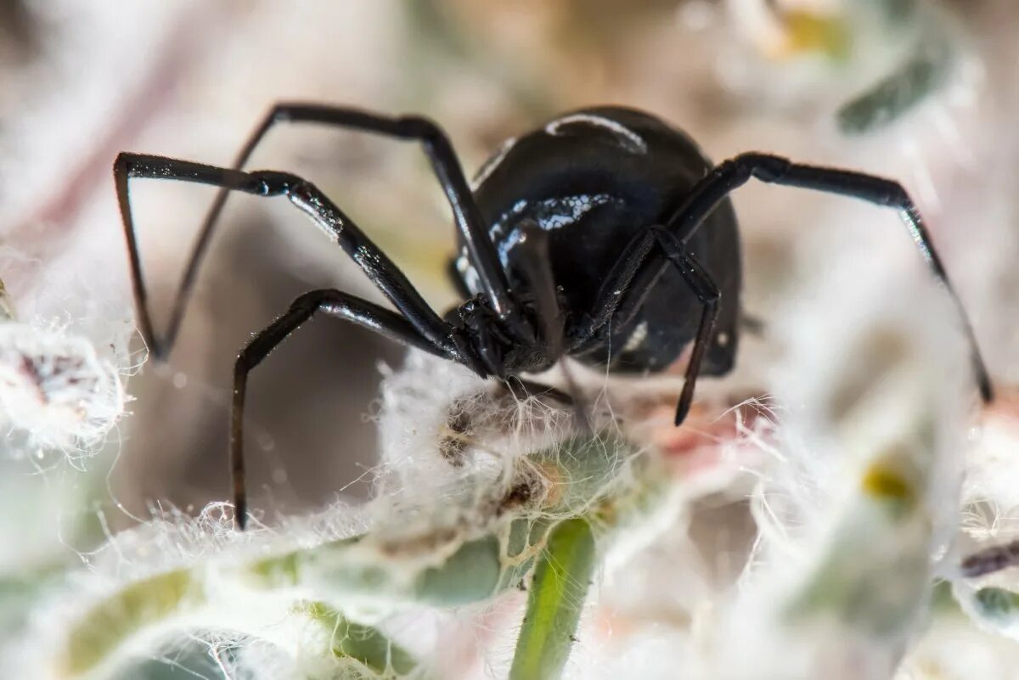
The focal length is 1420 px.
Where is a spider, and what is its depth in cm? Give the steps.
Position in the image: (535, 250)
Edge pixels: (132, 255), (926, 244)
Size in pixels = √((926 - 132)² + (255 - 244)²) = 794 px
Real size ≈ 2.3 cm
Distance from the camera = focal length · real size / size in pixels = 1420 · 2.3 / 794 = 4.1 cm
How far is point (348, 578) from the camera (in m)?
0.032
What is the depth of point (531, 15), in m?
0.051
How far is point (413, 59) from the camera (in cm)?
5.0
